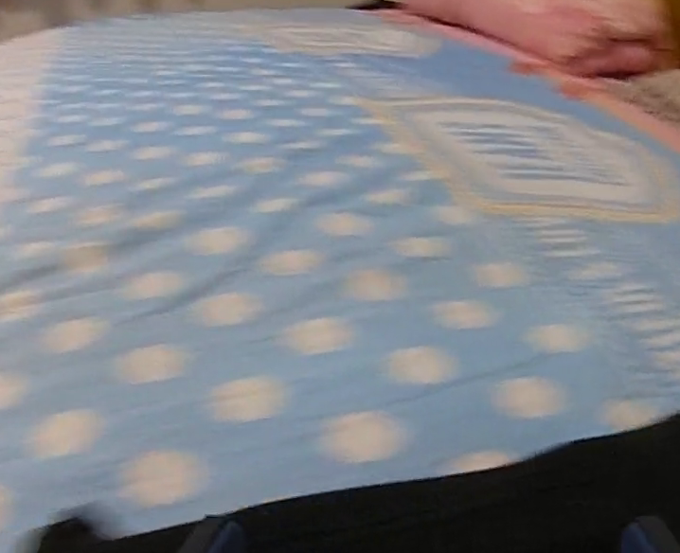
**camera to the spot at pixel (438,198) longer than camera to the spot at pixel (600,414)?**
yes

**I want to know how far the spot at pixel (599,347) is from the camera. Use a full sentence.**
The estimated depth of the spot at pixel (599,347) from the camera is 12.3 inches.

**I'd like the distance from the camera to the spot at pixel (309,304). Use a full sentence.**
From the lens, the spot at pixel (309,304) is about 13.0 inches away.

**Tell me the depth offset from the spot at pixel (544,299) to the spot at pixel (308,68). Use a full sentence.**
The range offset of the spot at pixel (308,68) beyond the spot at pixel (544,299) is 17.3 inches.

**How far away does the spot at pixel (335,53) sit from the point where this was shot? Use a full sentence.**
The distance from the camera to the spot at pixel (335,53) is 35.3 inches.

